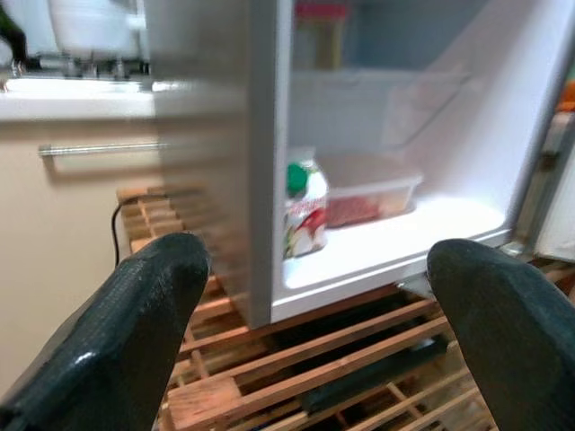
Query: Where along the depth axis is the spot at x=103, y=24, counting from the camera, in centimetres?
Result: 83.5 centimetres
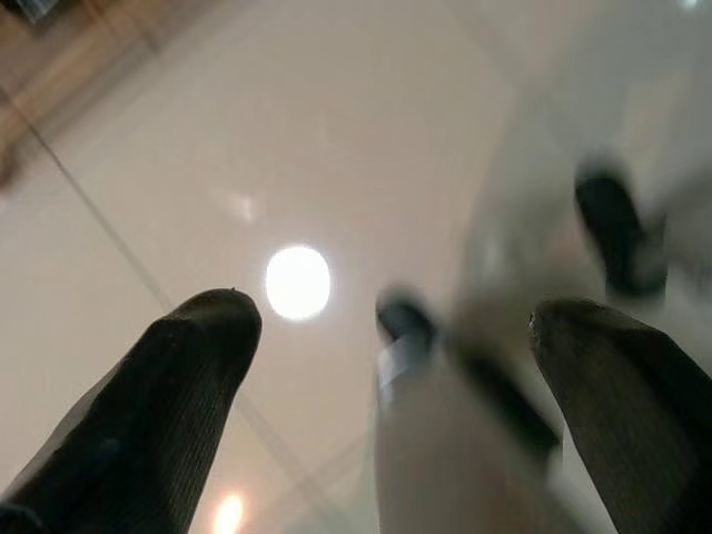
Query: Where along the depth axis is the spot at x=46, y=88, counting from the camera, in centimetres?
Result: 60.4 centimetres
